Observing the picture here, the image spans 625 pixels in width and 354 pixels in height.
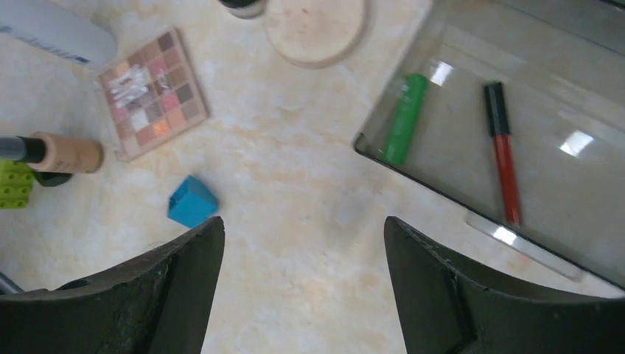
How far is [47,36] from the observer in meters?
0.275

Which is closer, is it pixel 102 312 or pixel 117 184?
pixel 102 312

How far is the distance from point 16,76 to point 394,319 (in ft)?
1.601

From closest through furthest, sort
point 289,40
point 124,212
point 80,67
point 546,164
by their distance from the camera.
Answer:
1. point 546,164
2. point 289,40
3. point 124,212
4. point 80,67

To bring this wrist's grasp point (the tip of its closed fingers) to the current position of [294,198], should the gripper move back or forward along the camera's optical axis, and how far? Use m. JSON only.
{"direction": "forward", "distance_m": 0.129}

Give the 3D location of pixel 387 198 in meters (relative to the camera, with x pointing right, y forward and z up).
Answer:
(0.060, 0.258, -0.016)

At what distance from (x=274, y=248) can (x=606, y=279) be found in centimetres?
24.4

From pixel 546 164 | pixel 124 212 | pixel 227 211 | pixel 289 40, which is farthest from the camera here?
pixel 124 212

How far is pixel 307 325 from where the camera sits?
10.67 inches

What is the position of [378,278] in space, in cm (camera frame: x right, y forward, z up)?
(5.3, 25.7, -8.0)

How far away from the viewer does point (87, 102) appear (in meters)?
0.341

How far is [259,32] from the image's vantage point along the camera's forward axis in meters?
0.292

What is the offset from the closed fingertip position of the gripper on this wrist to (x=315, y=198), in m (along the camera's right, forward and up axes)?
(0.006, 0.124, 0.004)

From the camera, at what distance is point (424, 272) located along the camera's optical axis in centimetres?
9.9

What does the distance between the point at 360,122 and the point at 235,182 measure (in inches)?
4.89

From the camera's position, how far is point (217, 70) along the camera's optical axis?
0.302 m

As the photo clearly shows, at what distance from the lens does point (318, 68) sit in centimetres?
27.6

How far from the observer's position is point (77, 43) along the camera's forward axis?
297 millimetres

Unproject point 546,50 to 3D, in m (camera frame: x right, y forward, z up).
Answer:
(0.172, 0.232, 0.095)

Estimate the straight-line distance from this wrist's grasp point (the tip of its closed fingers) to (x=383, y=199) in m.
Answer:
0.126

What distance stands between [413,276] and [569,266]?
19.0 centimetres

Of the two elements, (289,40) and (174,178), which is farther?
(174,178)

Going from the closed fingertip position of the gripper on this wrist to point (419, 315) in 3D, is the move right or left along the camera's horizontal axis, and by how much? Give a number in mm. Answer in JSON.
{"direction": "right", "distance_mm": 38}

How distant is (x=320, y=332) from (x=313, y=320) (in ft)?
0.036

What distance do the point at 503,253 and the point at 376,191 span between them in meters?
0.104

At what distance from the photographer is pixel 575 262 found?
22.2 centimetres

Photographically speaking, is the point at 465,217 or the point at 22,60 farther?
the point at 22,60
